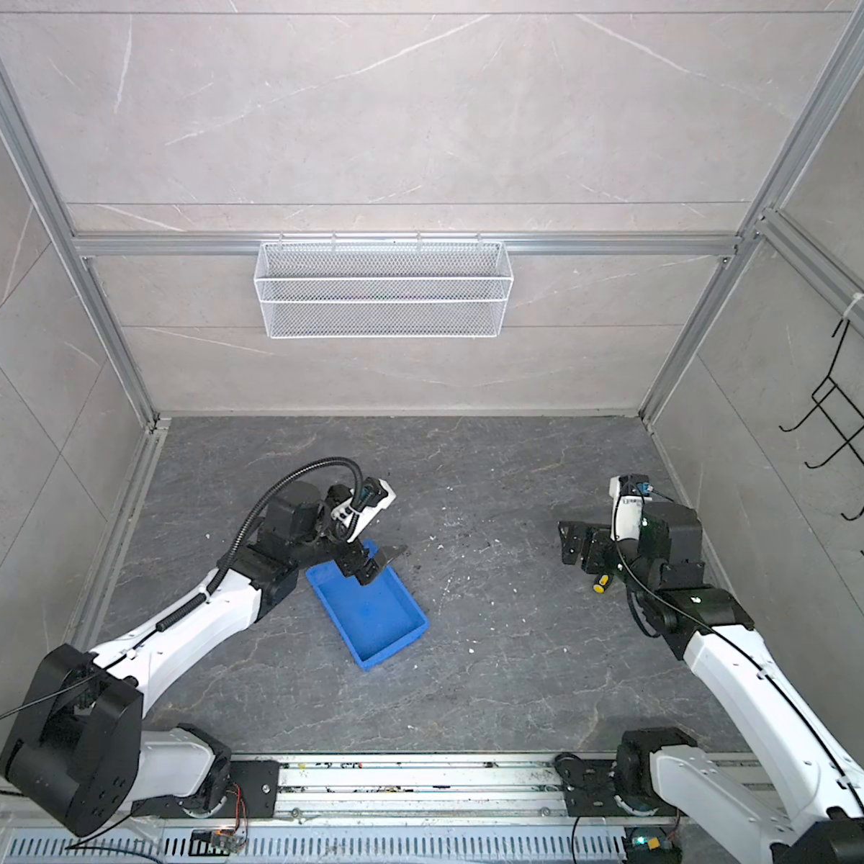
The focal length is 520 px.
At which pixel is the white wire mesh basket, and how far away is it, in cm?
(297, 298), 95.9 cm
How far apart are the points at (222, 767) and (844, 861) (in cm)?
60.8
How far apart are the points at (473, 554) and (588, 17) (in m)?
0.842
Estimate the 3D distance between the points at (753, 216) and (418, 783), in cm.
107.3
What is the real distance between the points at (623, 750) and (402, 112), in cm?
94.8
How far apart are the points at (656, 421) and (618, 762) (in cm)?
84.2
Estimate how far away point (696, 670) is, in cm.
54.8
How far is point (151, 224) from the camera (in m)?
0.924
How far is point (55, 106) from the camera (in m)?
0.782
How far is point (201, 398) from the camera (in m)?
1.239
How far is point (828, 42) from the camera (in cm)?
73.4
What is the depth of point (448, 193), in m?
0.884
